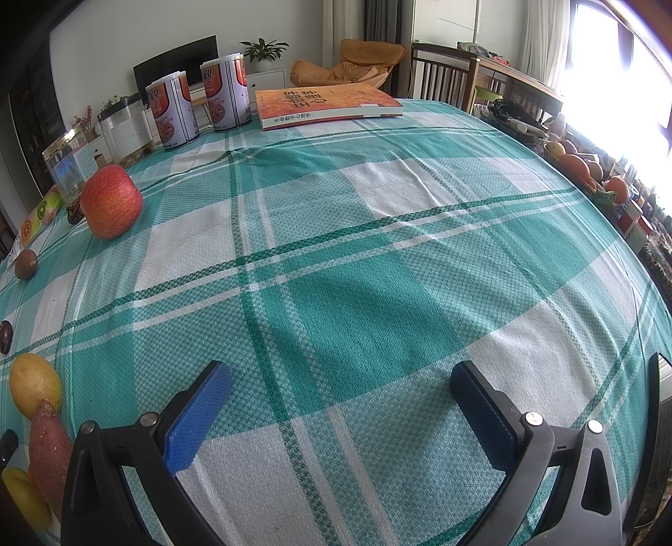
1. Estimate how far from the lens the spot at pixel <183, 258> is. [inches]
6.0
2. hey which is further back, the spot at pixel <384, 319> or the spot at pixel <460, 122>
spot at pixel <460, 122>
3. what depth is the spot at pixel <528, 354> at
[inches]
4.4
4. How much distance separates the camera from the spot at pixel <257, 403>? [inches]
4.0
